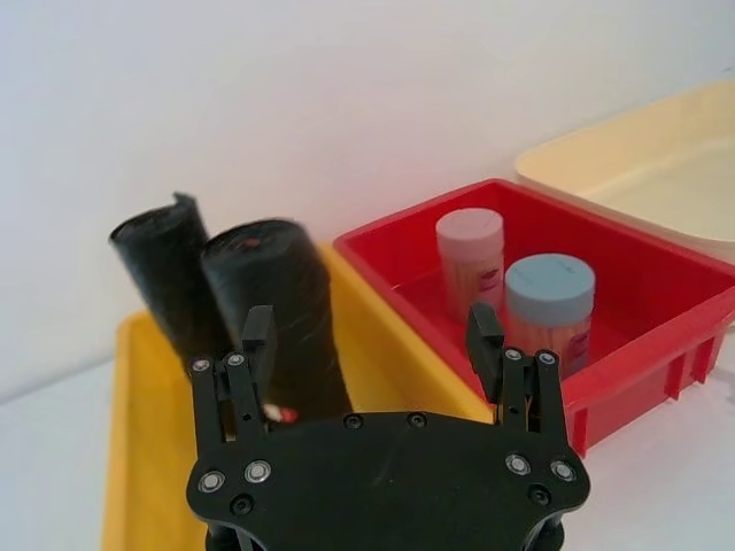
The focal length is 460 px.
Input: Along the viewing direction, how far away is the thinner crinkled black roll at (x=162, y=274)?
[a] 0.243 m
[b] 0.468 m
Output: [a] 0.243 m
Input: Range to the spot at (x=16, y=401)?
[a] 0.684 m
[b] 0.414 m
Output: [b] 0.414 m
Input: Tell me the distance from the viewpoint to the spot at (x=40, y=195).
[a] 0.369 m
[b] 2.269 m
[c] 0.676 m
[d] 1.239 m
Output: [a] 0.369 m
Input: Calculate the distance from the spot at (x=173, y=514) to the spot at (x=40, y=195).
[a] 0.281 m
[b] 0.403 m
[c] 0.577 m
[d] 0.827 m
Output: [a] 0.281 m
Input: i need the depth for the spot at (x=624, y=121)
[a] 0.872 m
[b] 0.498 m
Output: [b] 0.498 m
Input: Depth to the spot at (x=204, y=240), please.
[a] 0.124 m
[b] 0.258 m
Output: [b] 0.258 m
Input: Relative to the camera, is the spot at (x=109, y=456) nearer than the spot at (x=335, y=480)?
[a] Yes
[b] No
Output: [b] No
